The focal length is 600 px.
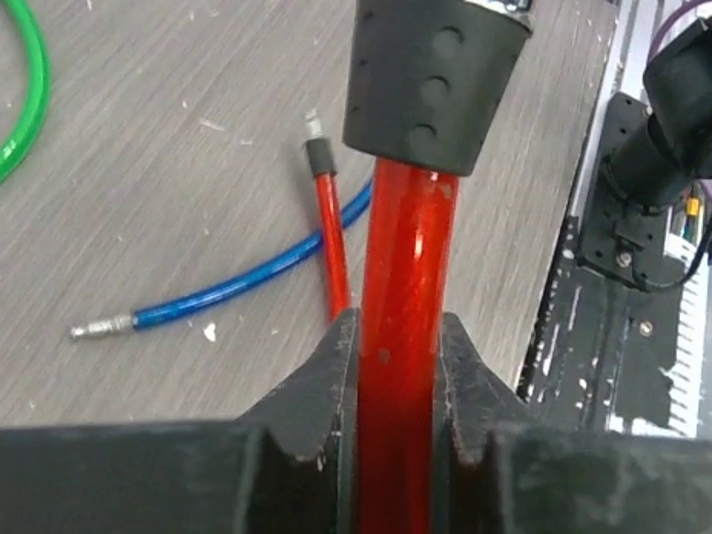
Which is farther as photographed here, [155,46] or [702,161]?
[155,46]

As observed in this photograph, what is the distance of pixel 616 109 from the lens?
532 mm

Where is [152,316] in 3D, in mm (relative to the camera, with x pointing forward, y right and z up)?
(353, -115, -28)

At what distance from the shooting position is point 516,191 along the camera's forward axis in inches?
18.58

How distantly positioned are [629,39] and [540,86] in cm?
15.2

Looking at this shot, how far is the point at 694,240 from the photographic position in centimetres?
49.5

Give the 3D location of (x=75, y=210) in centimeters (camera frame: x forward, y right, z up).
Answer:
(38.1, -17.1, 3.5)

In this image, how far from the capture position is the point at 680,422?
1.344 ft

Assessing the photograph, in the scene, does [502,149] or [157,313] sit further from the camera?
[502,149]

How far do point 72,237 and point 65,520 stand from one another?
14.74 inches

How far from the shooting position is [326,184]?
40.8 cm

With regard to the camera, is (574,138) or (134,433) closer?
(134,433)

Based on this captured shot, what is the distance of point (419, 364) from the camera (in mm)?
94

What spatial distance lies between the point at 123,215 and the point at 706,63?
385mm

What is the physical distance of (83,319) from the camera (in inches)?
13.91

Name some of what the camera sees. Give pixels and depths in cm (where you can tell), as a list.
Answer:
- black collar (428, 77): 7.4 cm
- red cable (404, 315)

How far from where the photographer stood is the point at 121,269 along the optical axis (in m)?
0.371

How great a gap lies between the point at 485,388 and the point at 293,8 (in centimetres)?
47.6
